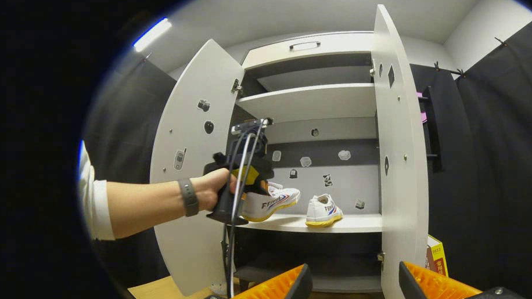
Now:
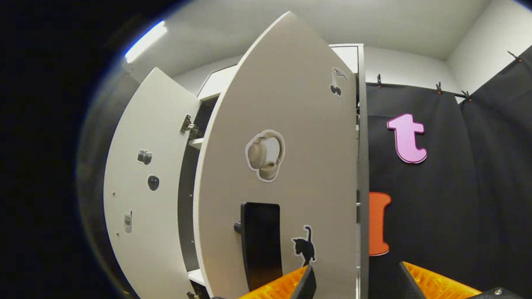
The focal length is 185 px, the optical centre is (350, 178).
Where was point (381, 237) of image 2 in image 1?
hidden
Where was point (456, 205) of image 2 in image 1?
[457, 160]
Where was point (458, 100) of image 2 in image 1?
[454, 76]
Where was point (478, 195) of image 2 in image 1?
[475, 154]
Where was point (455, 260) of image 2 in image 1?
[461, 208]
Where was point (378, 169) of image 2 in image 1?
hidden
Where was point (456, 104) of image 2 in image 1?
[452, 79]
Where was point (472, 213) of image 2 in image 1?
[471, 168]
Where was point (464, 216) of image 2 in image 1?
[465, 169]
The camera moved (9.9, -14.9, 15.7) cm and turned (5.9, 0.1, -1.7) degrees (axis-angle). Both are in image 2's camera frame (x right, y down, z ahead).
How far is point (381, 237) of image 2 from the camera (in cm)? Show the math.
Same point in image 1: hidden, so can't triangulate
Depth ≈ 77.9 cm
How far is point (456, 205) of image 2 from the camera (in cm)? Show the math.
Same point in image 1: (457, 160)
Lens distortion: too large to triangulate
Depth ≈ 78.2 cm
